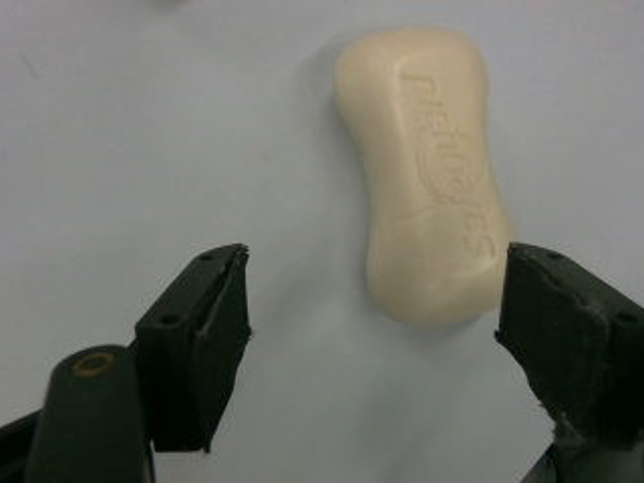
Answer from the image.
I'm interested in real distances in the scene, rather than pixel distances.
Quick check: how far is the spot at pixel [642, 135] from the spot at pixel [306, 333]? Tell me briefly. About 0.166 m, straight-line.
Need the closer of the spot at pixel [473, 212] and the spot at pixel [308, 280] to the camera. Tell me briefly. It looks like the spot at pixel [473, 212] is nearer.
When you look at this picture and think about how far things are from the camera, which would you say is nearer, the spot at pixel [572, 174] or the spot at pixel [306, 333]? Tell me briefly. It looks like the spot at pixel [306, 333] is nearer.
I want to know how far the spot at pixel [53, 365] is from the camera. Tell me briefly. Its depth is about 0.136 m.
